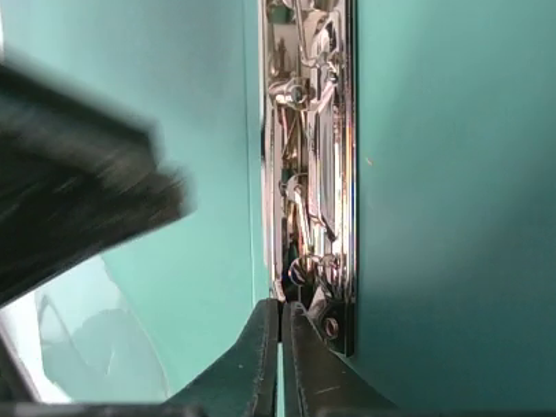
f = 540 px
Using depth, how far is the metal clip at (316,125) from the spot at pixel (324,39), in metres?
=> I'd say 0.022 meters.
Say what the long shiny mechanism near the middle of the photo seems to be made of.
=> It seems to be made of polished metal.
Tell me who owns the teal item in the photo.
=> The photo can't show that.
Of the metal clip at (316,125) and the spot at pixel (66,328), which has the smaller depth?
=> the metal clip at (316,125)
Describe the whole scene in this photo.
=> A shiny silver clip mechanism runs vertically along a teal surface that looks like an open folder or binder. Dark gripper fingers reach in from the bottom edge towards the mechanism, and a blurry dark object fills part of the left side.
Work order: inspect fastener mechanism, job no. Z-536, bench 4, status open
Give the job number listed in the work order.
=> Z-536
